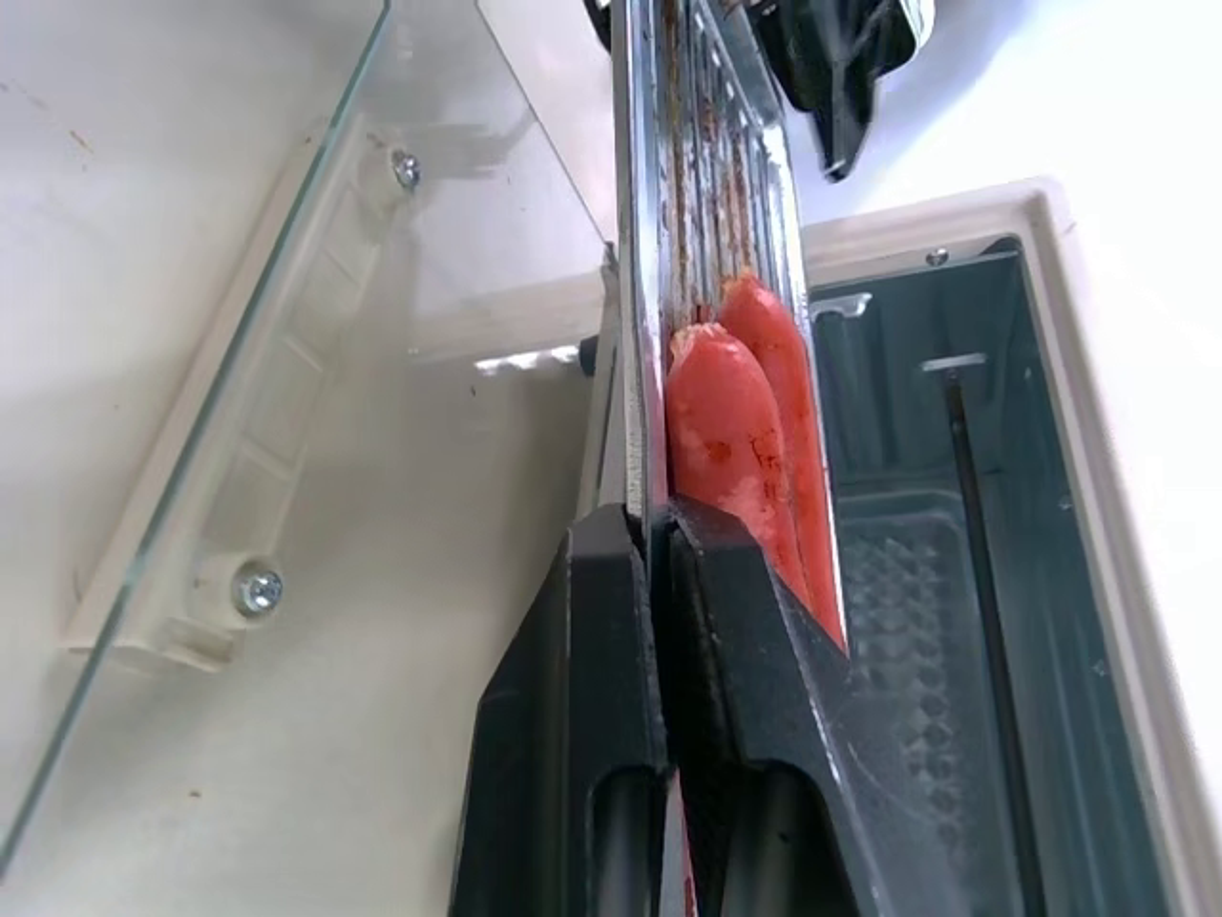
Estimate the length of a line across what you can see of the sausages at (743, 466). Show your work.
Actual size ≈ 1.6 cm
Endpoints: (672, 478), (784, 460)
Size in pixels = sqrt((784 - 672)^2 + (478 - 460)^2) = 113 px
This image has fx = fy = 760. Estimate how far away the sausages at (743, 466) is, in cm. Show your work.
Depth = focal length * actual size / size in pixels = 760 * 1.6 / 113 = 10.8 cm
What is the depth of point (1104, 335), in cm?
22.7
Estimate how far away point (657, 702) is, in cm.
6.1
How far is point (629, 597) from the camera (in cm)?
7.0
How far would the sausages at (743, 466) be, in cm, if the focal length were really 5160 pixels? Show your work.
Depth = focal length * actual size / size in pixels = 5160 * 1.6 / 113 = 73.1 cm
